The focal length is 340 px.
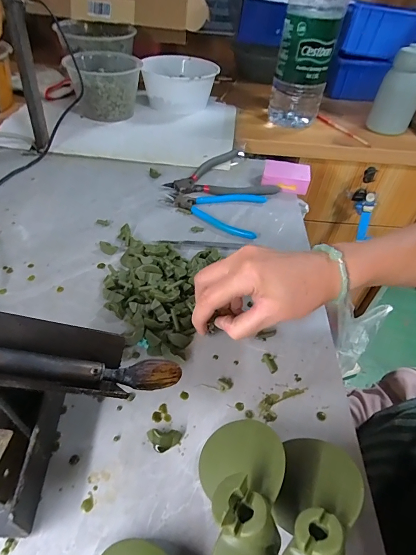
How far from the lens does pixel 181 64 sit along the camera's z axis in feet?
2.596

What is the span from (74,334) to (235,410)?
0.149 m

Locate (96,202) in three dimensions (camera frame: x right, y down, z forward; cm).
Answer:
(-16.8, -11.1, 50.2)

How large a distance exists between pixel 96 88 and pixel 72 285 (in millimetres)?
439

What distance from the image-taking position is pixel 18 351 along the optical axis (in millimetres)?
205

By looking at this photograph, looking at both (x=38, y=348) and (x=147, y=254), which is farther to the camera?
(x=147, y=254)

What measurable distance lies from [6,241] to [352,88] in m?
0.860

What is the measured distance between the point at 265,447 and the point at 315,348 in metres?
0.149

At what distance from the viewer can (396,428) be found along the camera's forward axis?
0.343 metres

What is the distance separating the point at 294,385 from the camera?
30.5 centimetres

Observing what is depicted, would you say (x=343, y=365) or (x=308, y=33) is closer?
(x=308, y=33)

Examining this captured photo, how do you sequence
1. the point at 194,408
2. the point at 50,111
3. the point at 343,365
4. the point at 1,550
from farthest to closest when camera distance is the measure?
the point at 343,365, the point at 50,111, the point at 194,408, the point at 1,550

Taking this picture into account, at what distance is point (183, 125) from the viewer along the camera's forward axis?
0.695 m

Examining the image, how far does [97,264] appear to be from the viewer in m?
0.402

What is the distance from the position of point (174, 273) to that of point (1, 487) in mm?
246

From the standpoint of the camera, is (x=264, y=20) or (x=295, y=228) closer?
(x=295, y=228)

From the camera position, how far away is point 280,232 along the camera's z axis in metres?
0.471

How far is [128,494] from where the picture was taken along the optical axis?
232 mm

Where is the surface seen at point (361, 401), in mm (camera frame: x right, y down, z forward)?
(198, 160, 433)

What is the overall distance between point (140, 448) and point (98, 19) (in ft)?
3.038

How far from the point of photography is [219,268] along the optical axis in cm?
31.4

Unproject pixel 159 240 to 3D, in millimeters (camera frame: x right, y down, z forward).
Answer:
(-64, -48, 437)

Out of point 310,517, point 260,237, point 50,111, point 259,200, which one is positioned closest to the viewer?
point 310,517
